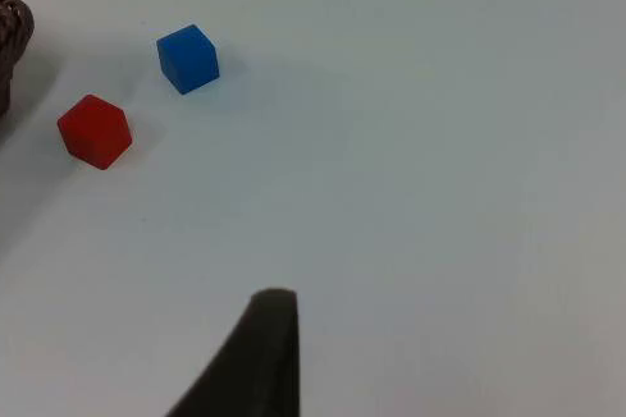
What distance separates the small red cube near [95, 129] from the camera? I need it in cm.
46.4
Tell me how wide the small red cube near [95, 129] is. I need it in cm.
4.0
